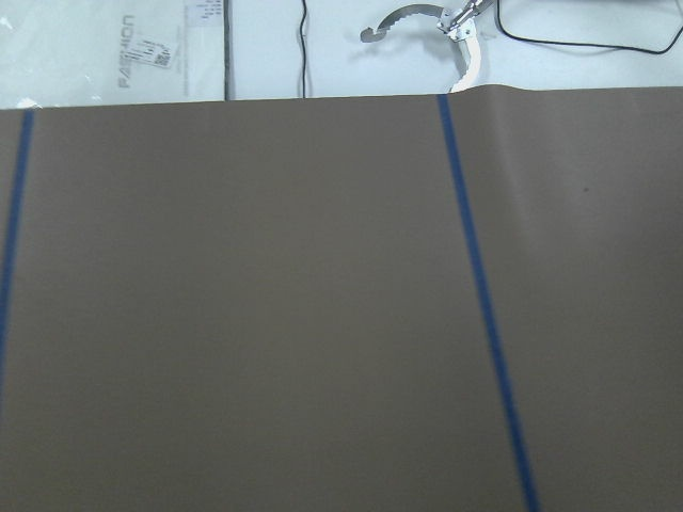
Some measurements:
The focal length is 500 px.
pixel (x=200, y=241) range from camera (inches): 17.5
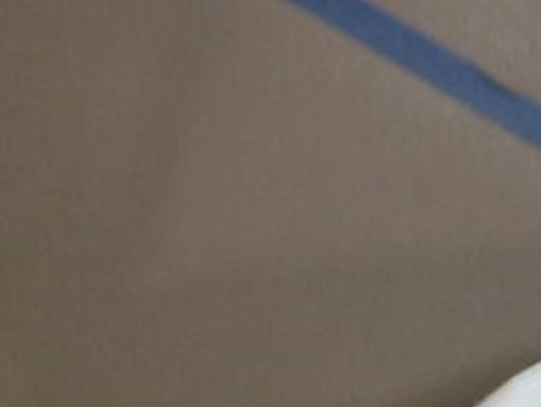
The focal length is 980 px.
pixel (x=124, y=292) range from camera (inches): 8.5
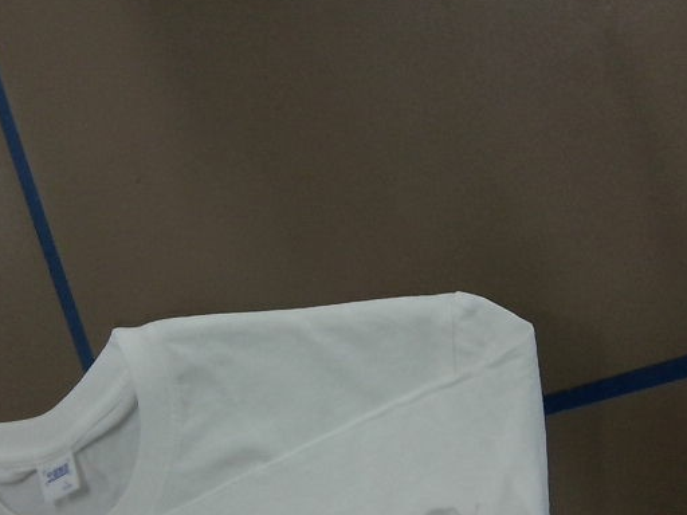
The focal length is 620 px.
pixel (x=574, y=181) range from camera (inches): 11.4
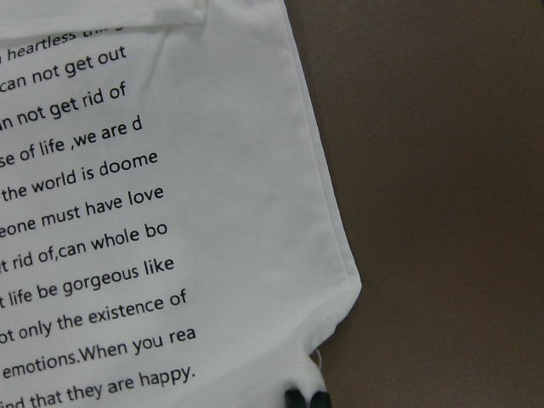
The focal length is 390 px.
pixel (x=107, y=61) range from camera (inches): 9.8
